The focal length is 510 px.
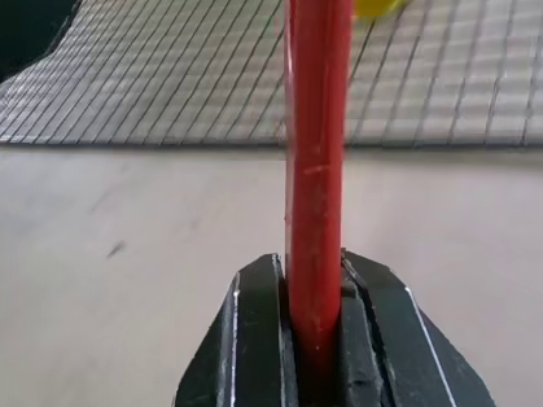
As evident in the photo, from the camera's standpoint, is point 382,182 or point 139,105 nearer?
point 382,182

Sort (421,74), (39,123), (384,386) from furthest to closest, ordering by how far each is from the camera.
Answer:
(39,123) > (421,74) > (384,386)

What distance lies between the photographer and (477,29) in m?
0.23

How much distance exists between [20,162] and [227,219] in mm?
160

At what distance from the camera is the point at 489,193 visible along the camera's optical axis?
0.18m

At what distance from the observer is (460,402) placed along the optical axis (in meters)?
0.06

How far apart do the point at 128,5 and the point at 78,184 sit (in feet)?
0.55

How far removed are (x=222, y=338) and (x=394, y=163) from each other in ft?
0.48

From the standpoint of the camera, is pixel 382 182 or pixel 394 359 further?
pixel 382 182

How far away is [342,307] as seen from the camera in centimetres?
7.4

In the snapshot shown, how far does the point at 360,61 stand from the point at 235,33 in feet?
0.29

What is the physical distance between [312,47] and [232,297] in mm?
37

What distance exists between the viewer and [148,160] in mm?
258

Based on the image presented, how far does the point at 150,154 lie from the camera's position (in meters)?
0.26

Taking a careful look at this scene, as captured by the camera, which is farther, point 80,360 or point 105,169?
point 105,169

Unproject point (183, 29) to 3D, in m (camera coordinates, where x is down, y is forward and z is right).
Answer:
(-0.109, 0.323, -0.055)

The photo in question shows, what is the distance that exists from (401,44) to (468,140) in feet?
0.23

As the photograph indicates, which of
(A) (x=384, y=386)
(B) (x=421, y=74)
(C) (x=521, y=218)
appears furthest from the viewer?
(B) (x=421, y=74)

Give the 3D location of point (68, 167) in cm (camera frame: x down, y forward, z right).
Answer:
(-1.9, 27.9, -11.2)

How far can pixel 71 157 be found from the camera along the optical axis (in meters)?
0.28

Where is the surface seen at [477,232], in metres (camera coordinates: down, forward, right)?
(0.010, 0.170, 0.067)

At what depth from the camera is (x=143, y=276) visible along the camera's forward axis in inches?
8.26

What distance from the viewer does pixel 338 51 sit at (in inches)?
2.54
